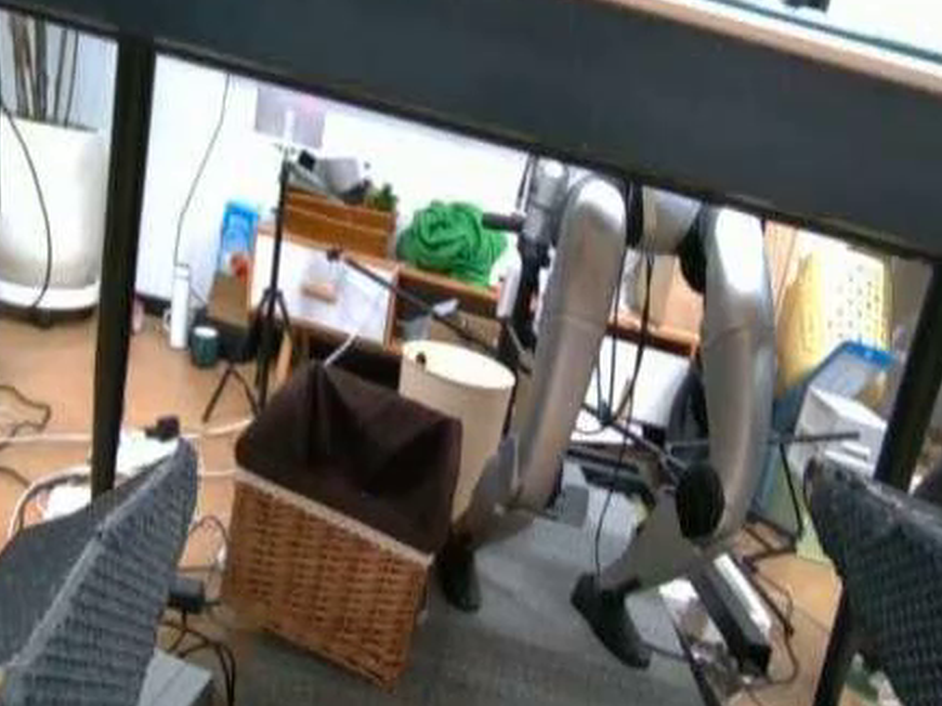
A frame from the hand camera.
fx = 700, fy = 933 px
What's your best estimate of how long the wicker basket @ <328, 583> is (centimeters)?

It measures roughly 28.9 centimeters.

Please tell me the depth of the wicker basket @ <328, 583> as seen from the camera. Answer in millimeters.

Its depth is about 1030 millimeters.

